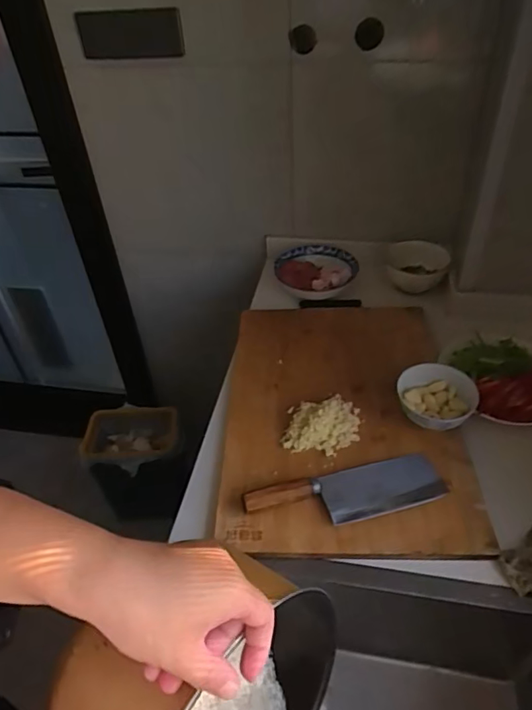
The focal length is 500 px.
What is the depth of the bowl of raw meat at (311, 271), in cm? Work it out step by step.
Opposite edges: (273, 270), (359, 270)
True size ≈ 17.4 cm
Size in the image = 359 − 273 = 86 px
Distance from the camera = focal length × true size / size in the image = 500 × 17.4 / 86 = 101.2 cm
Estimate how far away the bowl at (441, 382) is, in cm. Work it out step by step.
Opposite edges: (398, 396), (479, 397)
True size ≈ 11.8 cm
Size in the image = √((479 − 398)² + (397 − 396)²) = 81 px
Distance from the camera = focal length × true size / size in the image = 500 × 11.8 / 81 = 72.8 cm
